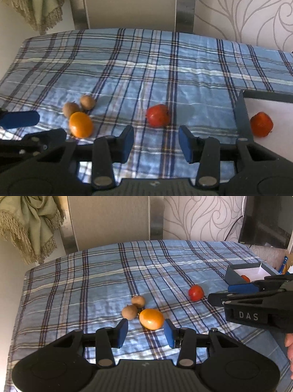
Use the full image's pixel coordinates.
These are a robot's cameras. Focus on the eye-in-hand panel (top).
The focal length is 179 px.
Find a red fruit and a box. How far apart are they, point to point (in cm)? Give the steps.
Red fruit: at (158, 115), depth: about 22.5 cm
Box: at (240, 116), depth: about 21.7 cm
Difference in the image plane: about 11.0 cm
Depth difference = 22.5 - 21.7 = 0.8 cm
Straight-line distance = sqrt(difference in the image plane^2 + depth difference^2) = sqrt(11.0^2 + 0.8^2) = 11.0 cm
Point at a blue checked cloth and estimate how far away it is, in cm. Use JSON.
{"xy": [153, 63], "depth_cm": 35.8}
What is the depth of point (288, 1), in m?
0.412
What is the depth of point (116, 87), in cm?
30.1
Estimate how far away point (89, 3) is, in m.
0.492
